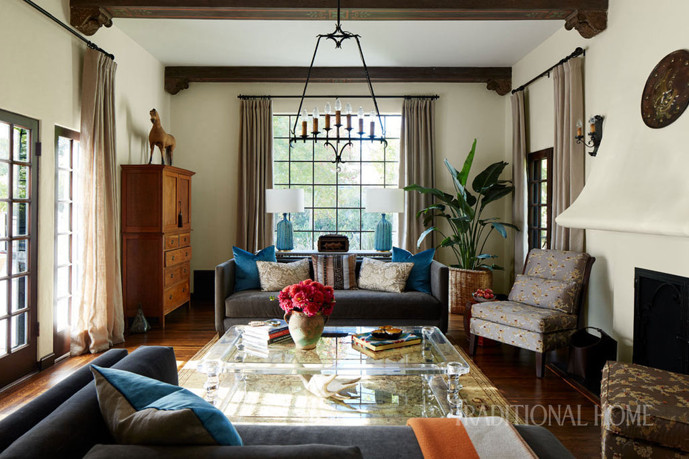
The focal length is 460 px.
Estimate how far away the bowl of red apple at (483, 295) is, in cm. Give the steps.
Endpoints: (472, 296), (494, 294)
Actual span ~ 21.0 cm
Span in pixels = sqrt((494 - 472)**2 + (296 - 294)**2) = 22 px
Depth = focal length * actual span / span in pixels = 460 * 21.0 / 22 = 439.1 cm
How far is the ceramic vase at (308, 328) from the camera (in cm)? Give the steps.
Endpoints: (285, 318), (325, 318)
Actual span ~ 25.1 cm
Span in pixels = 325 - 285 = 40 px
Depth = focal length * actual span / span in pixels = 460 * 25.1 / 40 = 288.6 cm
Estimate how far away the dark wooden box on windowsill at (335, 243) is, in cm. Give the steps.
Endpoints: (317, 243), (349, 243)
Actual span ~ 36.9 cm
Span in pixels = 349 - 317 = 32 px
Depth = focal length * actual span / span in pixels = 460 * 36.9 / 32 = 530.4 cm
